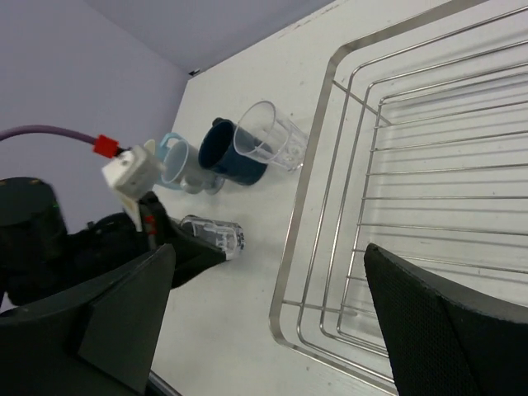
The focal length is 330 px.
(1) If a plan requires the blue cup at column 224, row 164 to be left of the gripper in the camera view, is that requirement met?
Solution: yes
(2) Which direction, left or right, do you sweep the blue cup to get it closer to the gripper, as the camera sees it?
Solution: right
